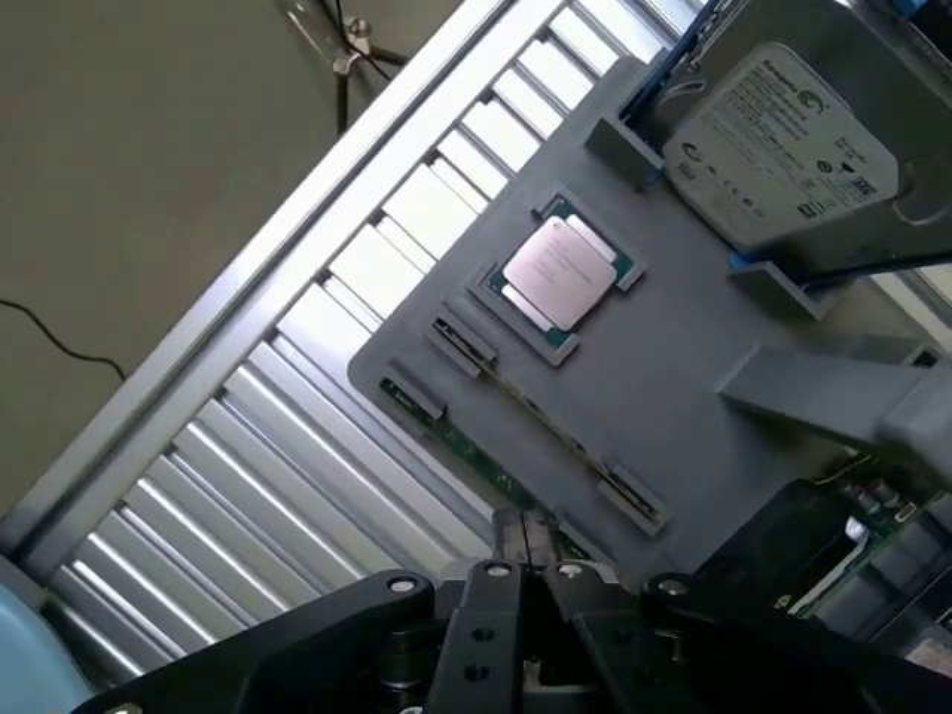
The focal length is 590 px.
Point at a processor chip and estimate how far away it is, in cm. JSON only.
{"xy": [557, 271], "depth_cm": 26.8}
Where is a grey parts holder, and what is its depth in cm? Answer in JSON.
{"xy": [632, 393], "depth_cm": 28.7}
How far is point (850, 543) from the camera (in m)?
0.215
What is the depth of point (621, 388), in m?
0.287
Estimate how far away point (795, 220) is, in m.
0.219
